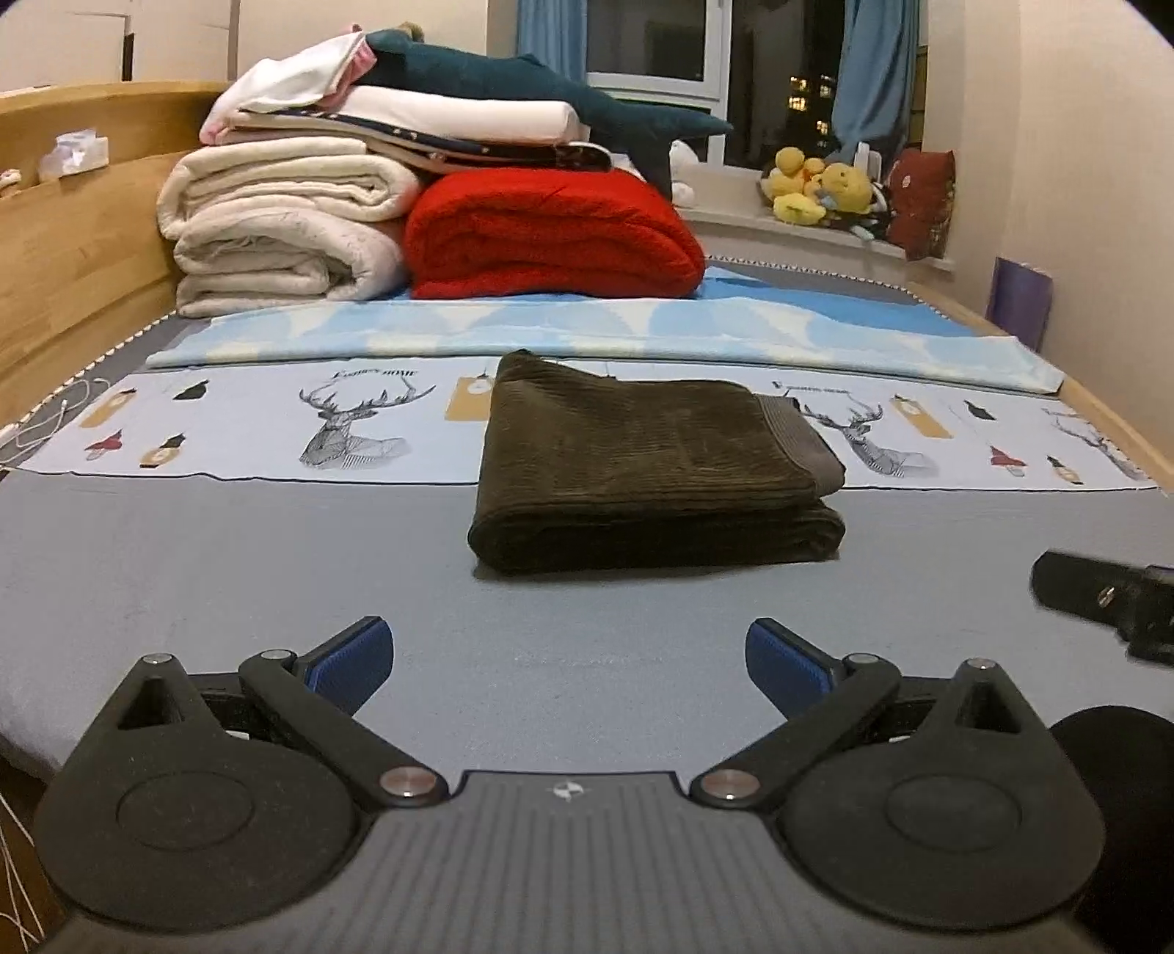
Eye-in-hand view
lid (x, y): not in view
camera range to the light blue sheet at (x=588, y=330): 85 cm
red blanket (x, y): (x=551, y=235)
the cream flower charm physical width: can't see any cream flower charm
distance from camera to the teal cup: can't see any teal cup
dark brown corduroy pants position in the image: (x=654, y=477)
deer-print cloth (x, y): (x=353, y=425)
